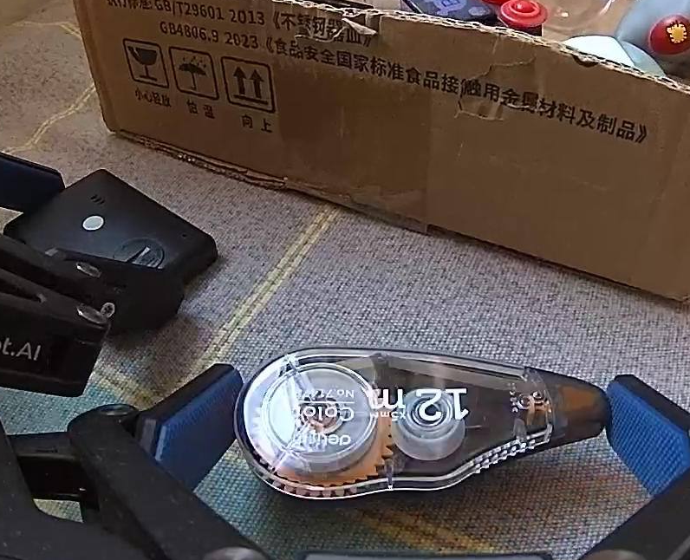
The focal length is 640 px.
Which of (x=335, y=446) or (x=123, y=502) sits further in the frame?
(x=335, y=446)

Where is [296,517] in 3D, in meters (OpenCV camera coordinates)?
(-0.013, 0.060, 0.157)

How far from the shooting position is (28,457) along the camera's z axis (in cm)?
8.6

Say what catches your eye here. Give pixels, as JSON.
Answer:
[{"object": "clear correction-tape dispenser", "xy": [400, 428]}]

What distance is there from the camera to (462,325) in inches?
7.67

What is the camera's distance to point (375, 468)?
12.7 cm

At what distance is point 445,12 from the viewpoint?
24.3 centimetres

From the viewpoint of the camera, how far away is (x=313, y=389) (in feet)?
0.435

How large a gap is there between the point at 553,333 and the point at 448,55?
89 mm

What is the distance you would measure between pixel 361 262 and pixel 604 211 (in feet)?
0.265

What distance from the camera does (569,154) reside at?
171mm

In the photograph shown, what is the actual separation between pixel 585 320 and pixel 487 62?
0.086 m

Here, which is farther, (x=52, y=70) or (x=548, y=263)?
(x=52, y=70)

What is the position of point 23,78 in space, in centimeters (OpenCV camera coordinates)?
(-17.5, -10.3, 30.3)

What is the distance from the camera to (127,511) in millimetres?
70

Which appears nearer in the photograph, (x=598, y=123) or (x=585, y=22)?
(x=598, y=123)

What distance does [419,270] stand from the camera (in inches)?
8.31

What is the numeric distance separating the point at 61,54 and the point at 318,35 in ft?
0.678
